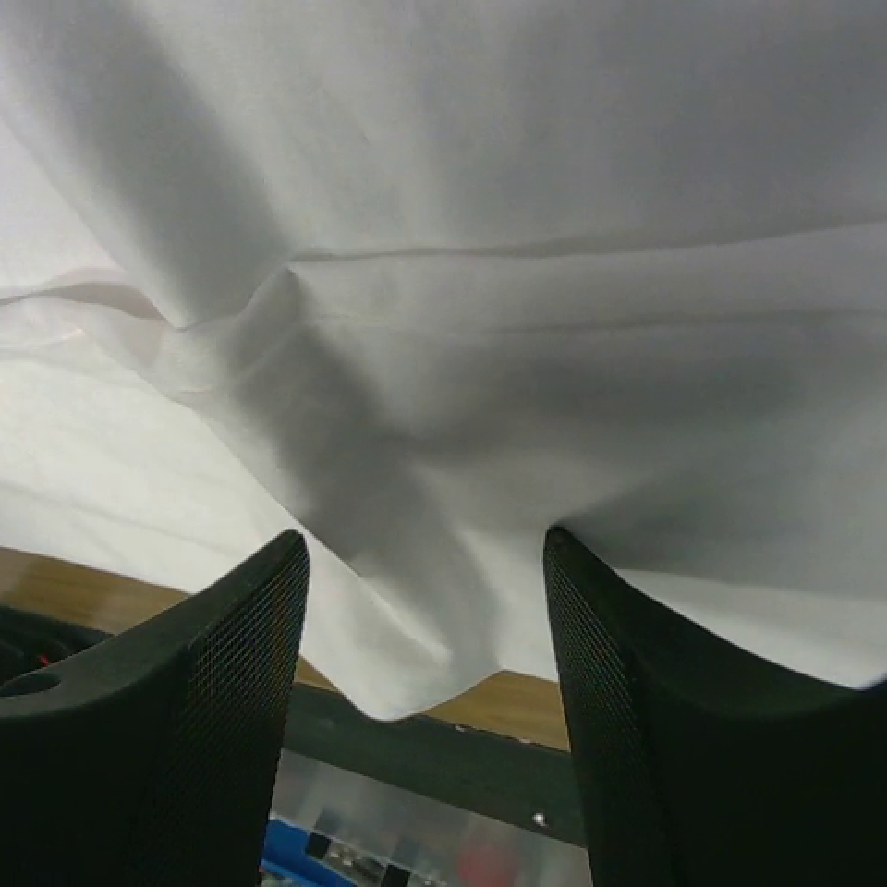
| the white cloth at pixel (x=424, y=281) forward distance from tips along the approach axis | 0.5 cm |
